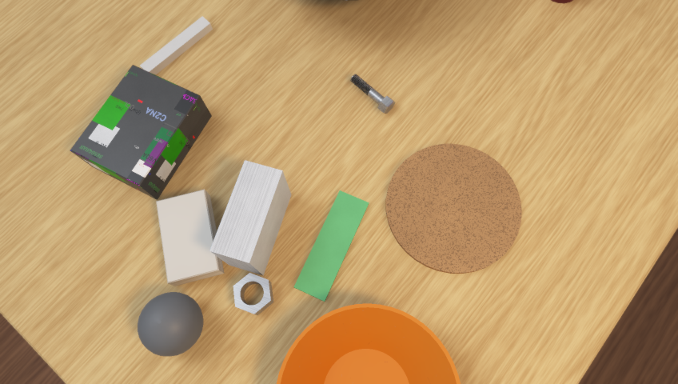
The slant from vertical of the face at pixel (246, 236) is 90°.
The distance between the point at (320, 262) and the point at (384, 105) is 13.8 centimetres.
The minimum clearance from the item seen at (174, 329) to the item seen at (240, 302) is 2.3 centimetres.
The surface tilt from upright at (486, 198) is 90°.
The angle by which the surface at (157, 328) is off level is 11°.
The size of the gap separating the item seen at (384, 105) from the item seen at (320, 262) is 7.5 centimetres.
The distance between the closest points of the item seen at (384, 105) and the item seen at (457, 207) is 4.2 centimetres.
